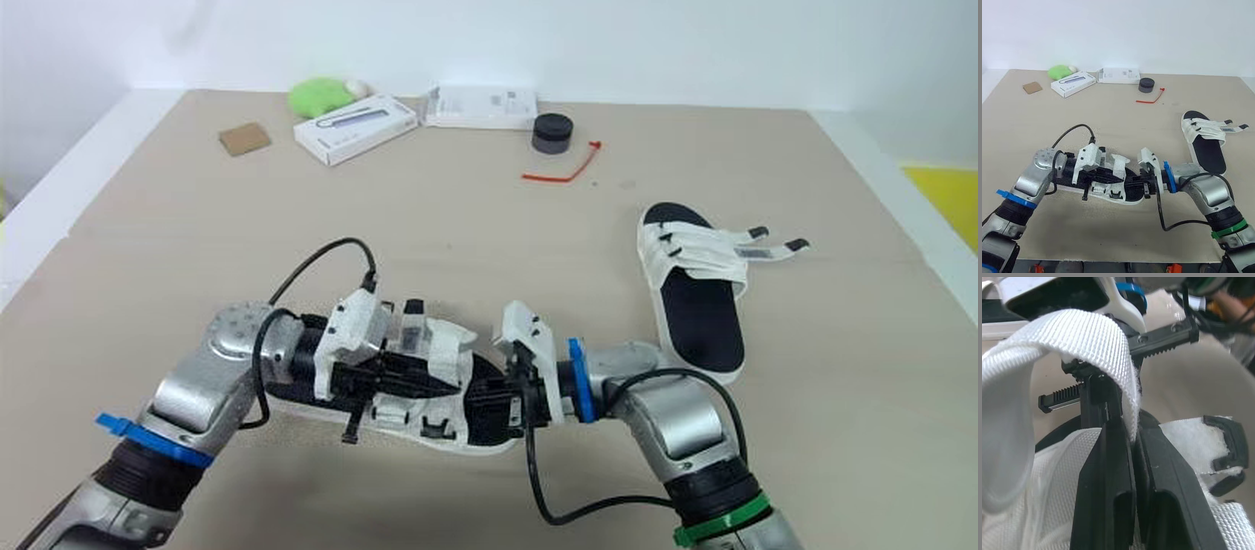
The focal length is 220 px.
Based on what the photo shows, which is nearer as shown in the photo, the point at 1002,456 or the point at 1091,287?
the point at 1002,456

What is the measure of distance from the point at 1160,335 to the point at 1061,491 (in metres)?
0.094

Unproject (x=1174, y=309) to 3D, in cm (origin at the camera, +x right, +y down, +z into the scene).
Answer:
(9.3, -17.5, 37.4)

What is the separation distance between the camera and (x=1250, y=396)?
0.215 m

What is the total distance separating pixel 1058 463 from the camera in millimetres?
87

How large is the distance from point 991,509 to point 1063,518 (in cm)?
2.6

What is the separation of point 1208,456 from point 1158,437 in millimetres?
30

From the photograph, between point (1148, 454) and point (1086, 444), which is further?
point (1086, 444)

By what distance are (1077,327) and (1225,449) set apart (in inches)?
2.87

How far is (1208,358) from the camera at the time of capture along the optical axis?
0.267 meters

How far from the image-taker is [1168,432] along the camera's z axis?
9.8 cm

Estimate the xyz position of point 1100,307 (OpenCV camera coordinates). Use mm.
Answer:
(-10, -57, 117)

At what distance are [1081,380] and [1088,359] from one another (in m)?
0.079

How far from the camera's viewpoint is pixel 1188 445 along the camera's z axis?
0.096 metres

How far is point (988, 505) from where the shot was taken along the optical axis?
6.7 cm

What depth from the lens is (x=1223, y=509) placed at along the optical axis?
0.070m

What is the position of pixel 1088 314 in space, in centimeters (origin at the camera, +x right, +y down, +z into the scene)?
(-1.0, -3.2, 7.2)

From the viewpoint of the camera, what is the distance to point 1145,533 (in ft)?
0.212

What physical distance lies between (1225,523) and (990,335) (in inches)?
12.62

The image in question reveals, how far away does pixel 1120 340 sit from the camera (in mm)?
75
